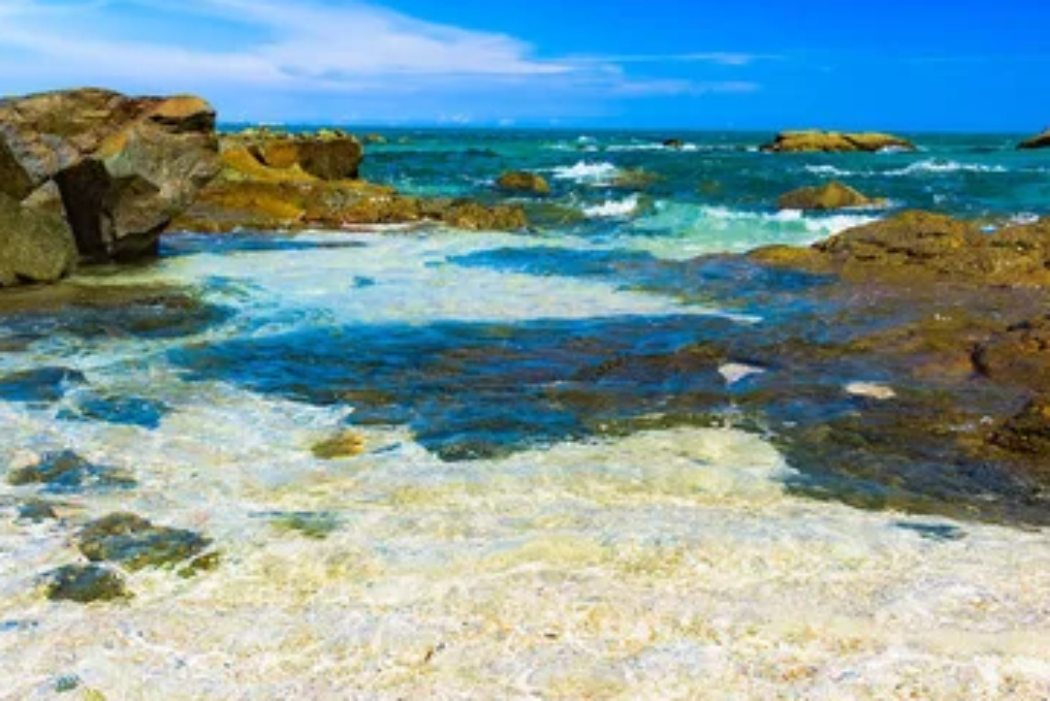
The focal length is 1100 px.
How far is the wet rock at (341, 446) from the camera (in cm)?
750.0
